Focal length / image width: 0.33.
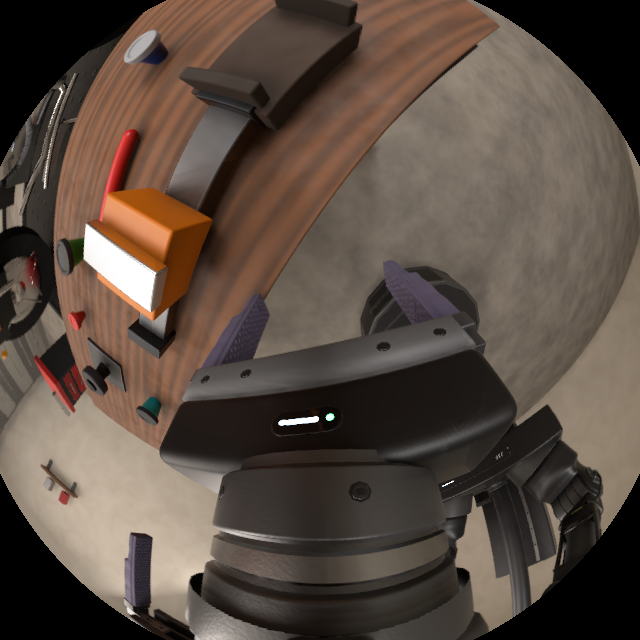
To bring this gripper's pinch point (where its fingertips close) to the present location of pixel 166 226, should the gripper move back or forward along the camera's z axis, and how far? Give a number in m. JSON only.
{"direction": "back", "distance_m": 0.096}

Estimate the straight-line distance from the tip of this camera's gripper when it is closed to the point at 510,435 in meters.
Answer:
0.498

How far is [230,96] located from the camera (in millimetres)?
69

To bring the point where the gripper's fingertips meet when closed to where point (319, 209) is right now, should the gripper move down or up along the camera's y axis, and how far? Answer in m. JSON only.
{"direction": "up", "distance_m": 0.057}

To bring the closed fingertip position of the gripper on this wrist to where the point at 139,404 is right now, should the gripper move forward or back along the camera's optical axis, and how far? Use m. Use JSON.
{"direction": "forward", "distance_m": 0.138}

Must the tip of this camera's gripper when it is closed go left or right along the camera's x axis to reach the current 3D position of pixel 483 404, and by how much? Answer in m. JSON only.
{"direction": "right", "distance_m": 0.036}

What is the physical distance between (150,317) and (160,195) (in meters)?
0.091

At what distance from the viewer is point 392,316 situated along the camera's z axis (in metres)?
0.826

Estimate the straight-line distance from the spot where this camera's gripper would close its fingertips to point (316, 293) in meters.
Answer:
0.879

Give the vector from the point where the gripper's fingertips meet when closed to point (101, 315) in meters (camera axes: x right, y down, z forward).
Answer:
(-0.336, 0.020, 0.020)

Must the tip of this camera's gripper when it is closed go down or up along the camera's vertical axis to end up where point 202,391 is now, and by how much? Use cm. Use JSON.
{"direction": "down", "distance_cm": 5.5}

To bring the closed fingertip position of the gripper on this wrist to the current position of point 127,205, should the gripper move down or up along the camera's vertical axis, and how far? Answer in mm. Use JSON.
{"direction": "up", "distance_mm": 41}

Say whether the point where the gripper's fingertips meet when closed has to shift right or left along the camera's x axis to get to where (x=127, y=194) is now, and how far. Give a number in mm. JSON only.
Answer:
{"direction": "left", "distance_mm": 130}

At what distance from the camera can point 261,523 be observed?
24 millimetres

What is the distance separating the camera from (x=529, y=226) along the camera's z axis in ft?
2.480

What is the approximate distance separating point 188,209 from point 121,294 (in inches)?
3.12

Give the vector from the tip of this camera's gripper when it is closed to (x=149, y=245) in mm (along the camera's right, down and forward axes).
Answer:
(-102, -16, -93)

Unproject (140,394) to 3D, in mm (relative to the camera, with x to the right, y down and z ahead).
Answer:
(-353, 146, 298)

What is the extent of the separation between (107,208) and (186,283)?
90 millimetres

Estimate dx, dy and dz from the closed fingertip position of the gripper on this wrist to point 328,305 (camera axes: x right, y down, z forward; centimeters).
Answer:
(4.0, -4.7, 90.6)
